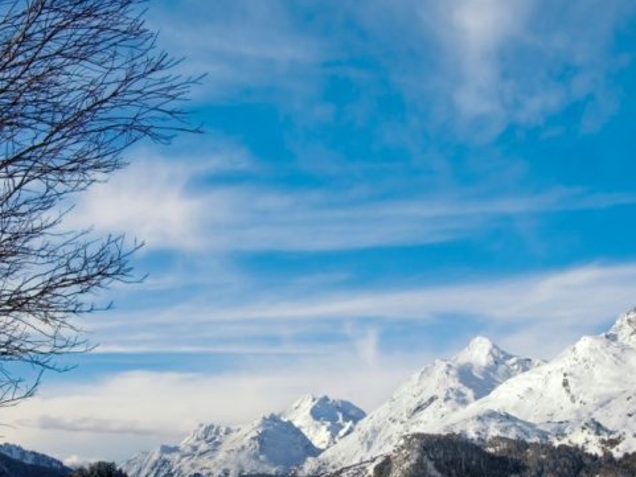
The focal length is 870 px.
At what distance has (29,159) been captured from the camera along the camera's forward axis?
29.6 feet

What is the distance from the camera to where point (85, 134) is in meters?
9.05

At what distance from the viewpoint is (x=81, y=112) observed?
895 centimetres

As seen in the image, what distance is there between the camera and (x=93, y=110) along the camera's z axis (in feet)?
29.5

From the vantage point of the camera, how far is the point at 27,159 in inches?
355
